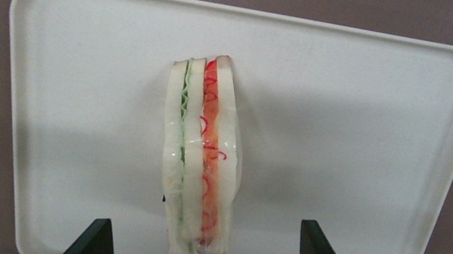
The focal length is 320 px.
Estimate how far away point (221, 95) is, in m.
0.221
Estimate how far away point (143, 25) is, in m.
0.251
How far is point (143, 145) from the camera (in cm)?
27.9
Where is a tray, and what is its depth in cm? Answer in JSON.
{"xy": [357, 118], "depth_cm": 27.3}
